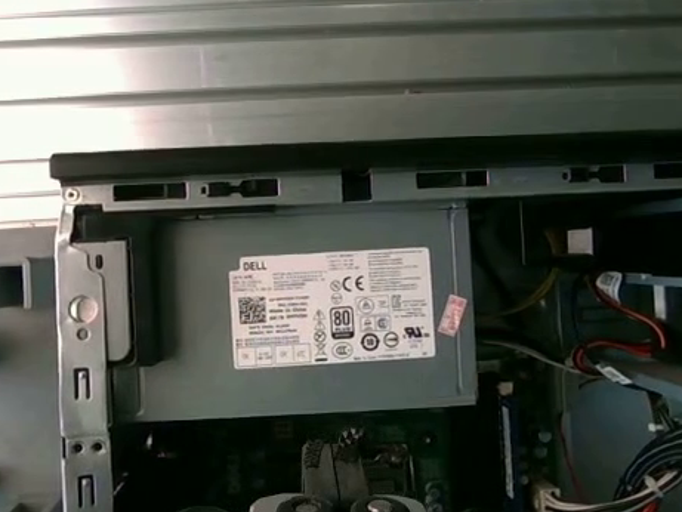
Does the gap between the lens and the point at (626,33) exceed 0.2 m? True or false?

True.

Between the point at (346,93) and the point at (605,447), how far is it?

approx 0.28 m

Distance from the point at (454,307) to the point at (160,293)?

My estimate is 0.11 m.

